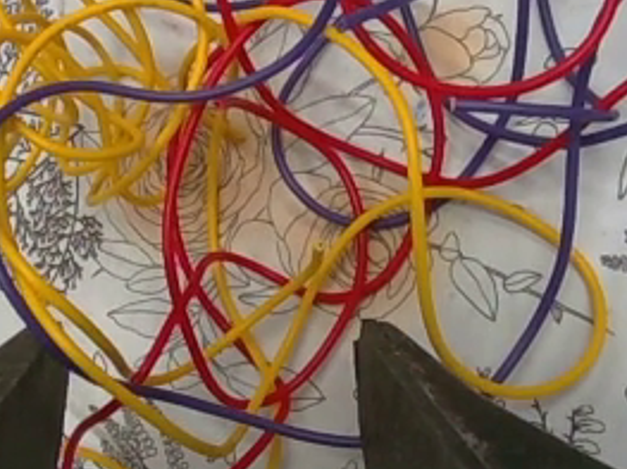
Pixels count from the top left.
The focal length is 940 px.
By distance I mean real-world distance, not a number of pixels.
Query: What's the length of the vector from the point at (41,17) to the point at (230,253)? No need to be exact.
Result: 7 centimeters
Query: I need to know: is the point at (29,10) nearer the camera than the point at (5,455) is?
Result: no
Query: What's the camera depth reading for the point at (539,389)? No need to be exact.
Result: 16 centimeters
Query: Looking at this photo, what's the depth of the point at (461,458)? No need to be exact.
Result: 9 centimeters
